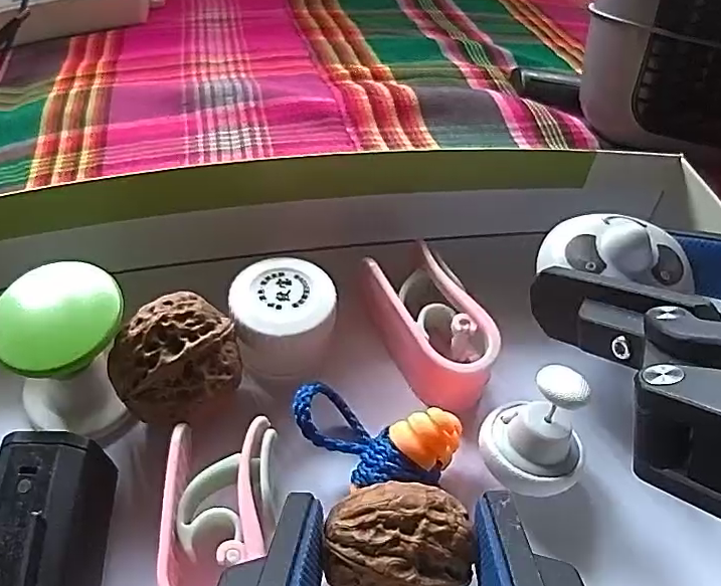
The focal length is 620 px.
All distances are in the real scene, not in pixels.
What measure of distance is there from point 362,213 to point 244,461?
8.7 cm

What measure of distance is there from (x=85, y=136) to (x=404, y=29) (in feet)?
0.607

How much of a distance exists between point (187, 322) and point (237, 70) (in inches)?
7.09

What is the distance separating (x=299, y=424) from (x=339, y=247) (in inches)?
2.69

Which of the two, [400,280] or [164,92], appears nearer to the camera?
[400,280]

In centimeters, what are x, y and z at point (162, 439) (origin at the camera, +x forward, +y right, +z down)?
(14.2, -4.8, 3.5)

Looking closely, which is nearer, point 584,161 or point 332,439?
point 332,439

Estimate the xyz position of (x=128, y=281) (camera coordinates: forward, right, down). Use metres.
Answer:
(0.173, -0.068, -0.004)

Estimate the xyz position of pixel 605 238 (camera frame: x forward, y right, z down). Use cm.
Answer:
(15.6, 6.5, -1.5)

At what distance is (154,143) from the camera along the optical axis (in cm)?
22.8

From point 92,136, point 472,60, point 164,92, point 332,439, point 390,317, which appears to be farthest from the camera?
point 472,60

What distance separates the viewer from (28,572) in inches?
3.70

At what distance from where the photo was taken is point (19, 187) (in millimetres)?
206

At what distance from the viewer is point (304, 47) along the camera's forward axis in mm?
297

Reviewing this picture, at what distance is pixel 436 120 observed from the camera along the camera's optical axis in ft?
0.830

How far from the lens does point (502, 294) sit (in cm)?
18.4

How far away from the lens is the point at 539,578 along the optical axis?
85 millimetres

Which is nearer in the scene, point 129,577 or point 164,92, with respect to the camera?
point 129,577

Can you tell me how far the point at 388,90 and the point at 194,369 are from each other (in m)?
0.170

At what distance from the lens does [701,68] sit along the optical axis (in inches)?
8.54

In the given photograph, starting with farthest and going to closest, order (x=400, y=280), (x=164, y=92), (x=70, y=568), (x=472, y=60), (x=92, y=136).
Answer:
(x=472, y=60)
(x=164, y=92)
(x=92, y=136)
(x=400, y=280)
(x=70, y=568)

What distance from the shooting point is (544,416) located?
132 mm

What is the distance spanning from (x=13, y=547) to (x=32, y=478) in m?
0.016
